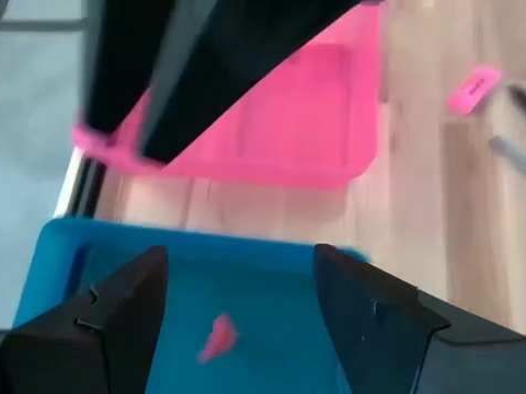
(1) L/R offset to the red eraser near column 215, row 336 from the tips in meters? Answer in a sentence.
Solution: The side-to-side move that centers the gripper on the red eraser near column 215, row 336 is 0.011 m left.
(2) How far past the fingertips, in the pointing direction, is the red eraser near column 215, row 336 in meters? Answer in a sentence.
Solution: The gripper's remaining advance to be level with the red eraser near column 215, row 336 is 0.145 m.
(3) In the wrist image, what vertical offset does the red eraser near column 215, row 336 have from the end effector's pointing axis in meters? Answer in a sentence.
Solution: Relative to where the jaws point in the wrist view, the red eraser near column 215, row 336 is 0.155 m down.
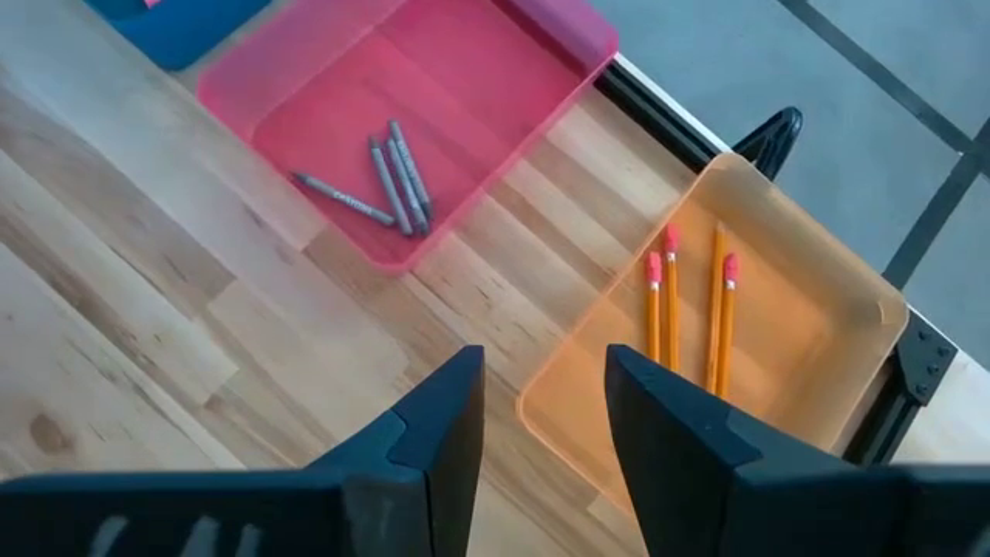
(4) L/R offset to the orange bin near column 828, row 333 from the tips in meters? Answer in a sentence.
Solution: The side-to-side move that centers the gripper on the orange bin near column 828, row 333 is 0.264 m right.
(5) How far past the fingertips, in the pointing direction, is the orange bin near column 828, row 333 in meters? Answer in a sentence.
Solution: The gripper's remaining advance to be level with the orange bin near column 828, row 333 is 0.286 m.
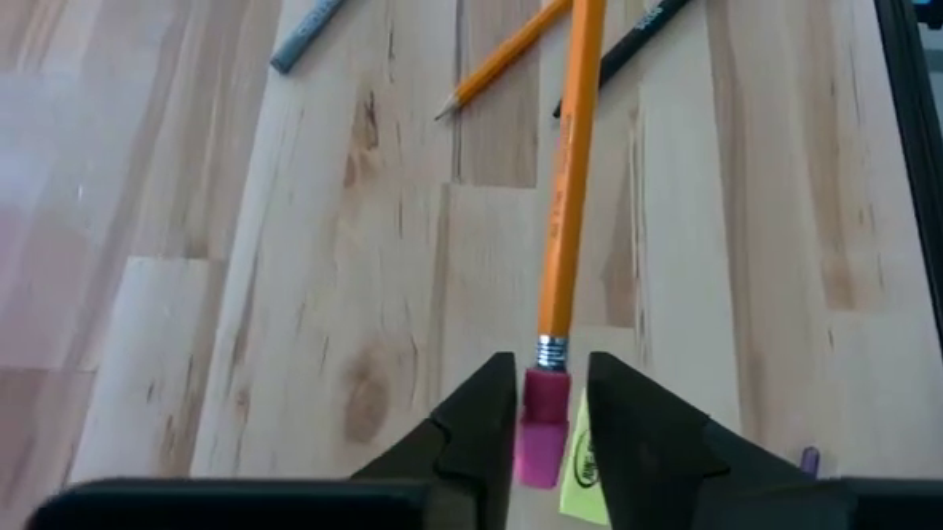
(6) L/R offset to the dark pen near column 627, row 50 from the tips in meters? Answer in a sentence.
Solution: The side-to-side move that centers the gripper on the dark pen near column 627, row 50 is 0.047 m right.
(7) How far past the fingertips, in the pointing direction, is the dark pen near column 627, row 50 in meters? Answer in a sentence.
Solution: The gripper's remaining advance to be level with the dark pen near column 627, row 50 is 0.188 m.
